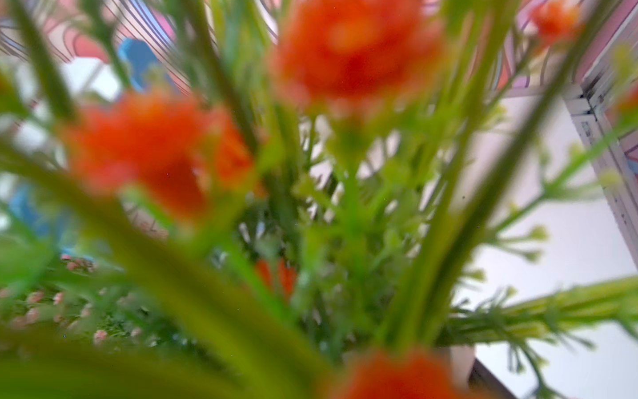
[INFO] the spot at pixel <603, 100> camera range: 45 centimeters
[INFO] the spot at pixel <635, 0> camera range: 36 centimeters
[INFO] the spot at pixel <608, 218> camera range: 36 centimeters
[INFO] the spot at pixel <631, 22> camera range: 37 centimeters
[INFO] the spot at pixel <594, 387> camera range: 29 centimeters
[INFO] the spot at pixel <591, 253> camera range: 35 centimeters
